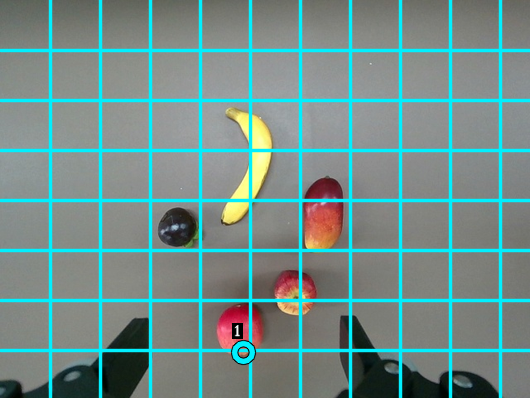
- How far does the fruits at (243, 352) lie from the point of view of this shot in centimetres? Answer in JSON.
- {"estimate_cm": 50.6}
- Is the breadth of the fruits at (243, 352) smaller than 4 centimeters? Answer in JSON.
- {"estimate": false}
